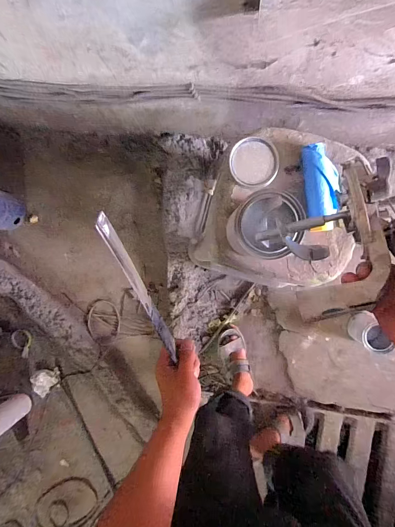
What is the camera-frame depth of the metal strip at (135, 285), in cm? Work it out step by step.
Opposite edges: (97, 215), (176, 354)
Real size parallel to the image plane ~ 19.8 cm
Size in the image = sqrt((176 - 97)**2 + (354 - 215)**2) = 160 px
Focal length ~ 280 px
Distance = focal length * real size / size in the image = 280 * 19.8 / 160 = 34.6 cm
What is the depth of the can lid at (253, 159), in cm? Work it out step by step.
Opposite edges: (253, 136), (253, 189)
Real size parallel to the image plane ~ 10.1 cm
Size in the image = 189 - 136 = 53 px
Distance = focal length * real size / size in the image = 280 * 10.1 / 53 = 53.4 cm
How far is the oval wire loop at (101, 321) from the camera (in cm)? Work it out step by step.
Opposite edges: (103, 299), (103, 344)
Real size parallel to the image plane ~ 18.7 cm
Size in the image = 344 - 299 = 45 px
Distance = focal length * real size / size in the image = 280 * 18.7 / 45 = 116.4 cm
